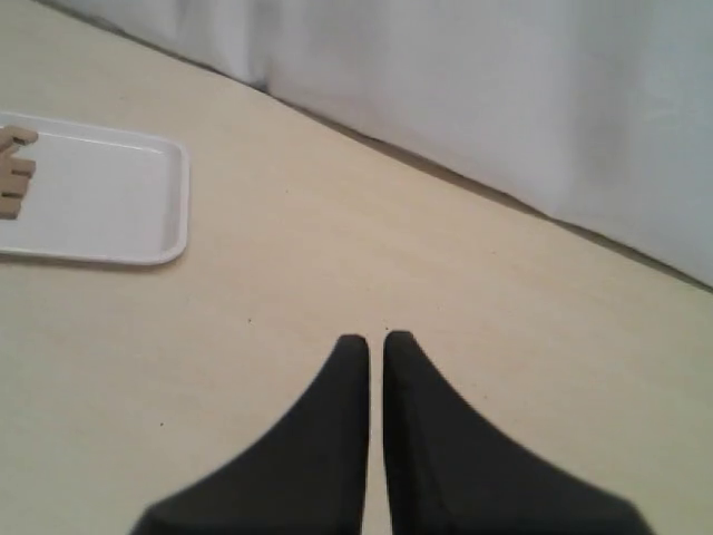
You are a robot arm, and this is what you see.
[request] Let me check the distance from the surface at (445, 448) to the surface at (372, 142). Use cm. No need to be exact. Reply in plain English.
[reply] Close to 66 cm.
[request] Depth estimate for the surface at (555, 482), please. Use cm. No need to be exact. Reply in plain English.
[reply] Looks like 6 cm.
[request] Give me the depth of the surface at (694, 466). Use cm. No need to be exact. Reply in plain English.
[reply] The surface at (694, 466) sits about 40 cm away.
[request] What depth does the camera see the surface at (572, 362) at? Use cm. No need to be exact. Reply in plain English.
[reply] 45 cm from the camera.
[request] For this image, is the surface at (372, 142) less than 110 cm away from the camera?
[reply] yes
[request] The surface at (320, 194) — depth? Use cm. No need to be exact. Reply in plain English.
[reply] It's about 56 cm away.
